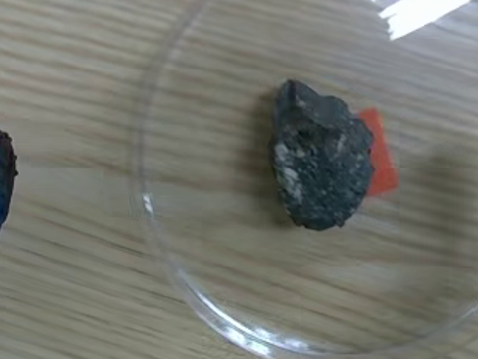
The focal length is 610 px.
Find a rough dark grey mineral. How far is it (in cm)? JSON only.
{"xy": [321, 156], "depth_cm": 11.9}
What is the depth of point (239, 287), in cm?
14.3
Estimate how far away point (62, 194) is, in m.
0.143
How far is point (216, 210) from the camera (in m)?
0.142
